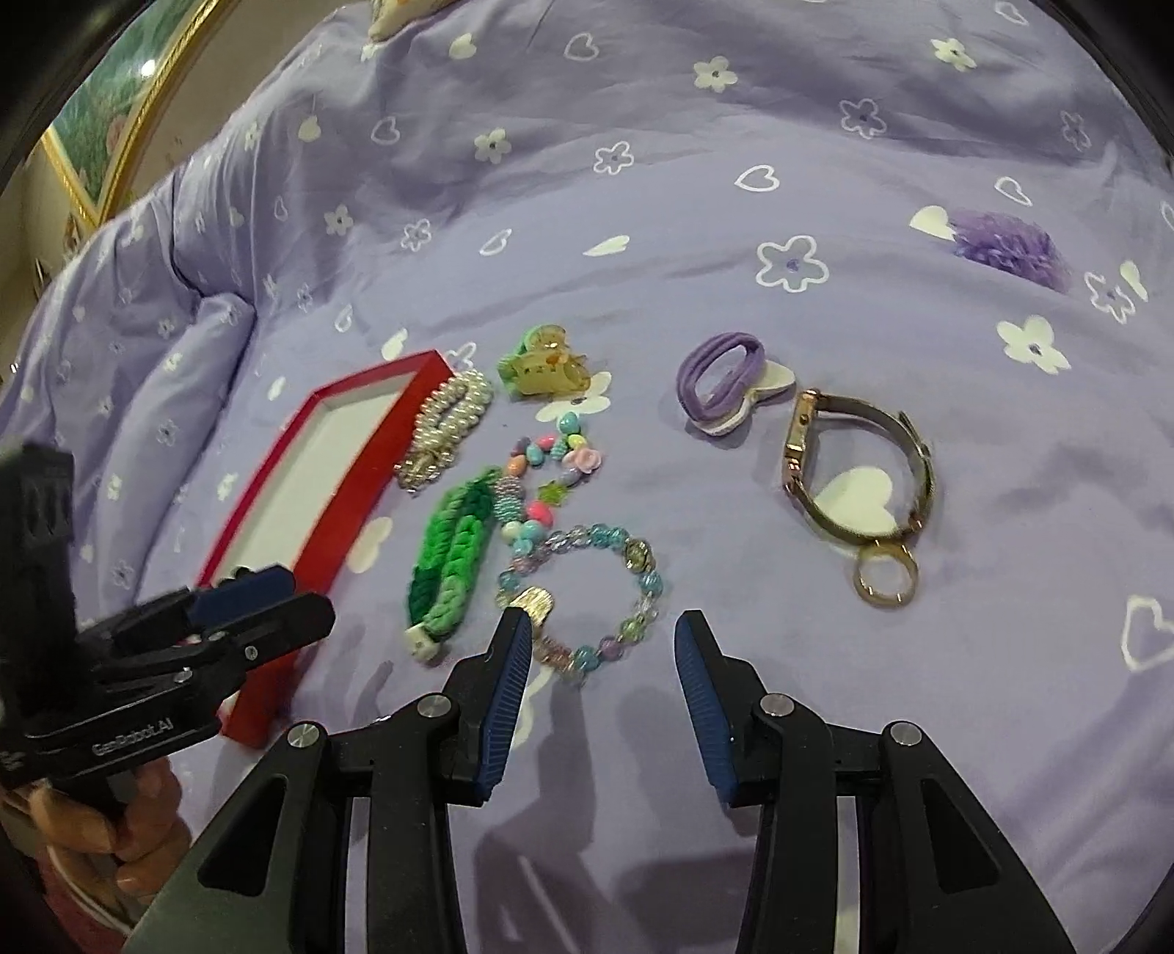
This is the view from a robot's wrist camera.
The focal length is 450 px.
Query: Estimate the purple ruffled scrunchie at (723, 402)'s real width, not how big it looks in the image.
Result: approx. 2.8cm
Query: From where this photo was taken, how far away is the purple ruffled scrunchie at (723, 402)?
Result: approx. 17.7cm
